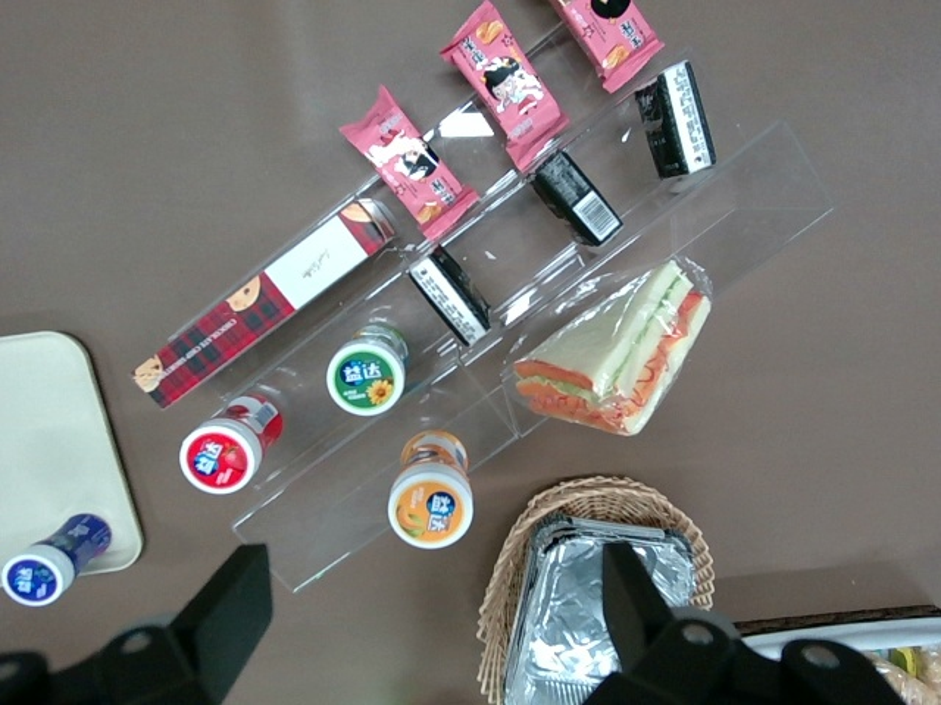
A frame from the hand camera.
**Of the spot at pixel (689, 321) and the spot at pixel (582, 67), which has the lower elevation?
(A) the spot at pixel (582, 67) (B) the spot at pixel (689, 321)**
A

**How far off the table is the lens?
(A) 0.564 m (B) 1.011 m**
A

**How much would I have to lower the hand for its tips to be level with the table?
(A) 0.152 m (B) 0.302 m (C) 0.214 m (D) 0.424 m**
D

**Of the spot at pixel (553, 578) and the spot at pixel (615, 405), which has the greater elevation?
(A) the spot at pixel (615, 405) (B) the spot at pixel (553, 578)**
A

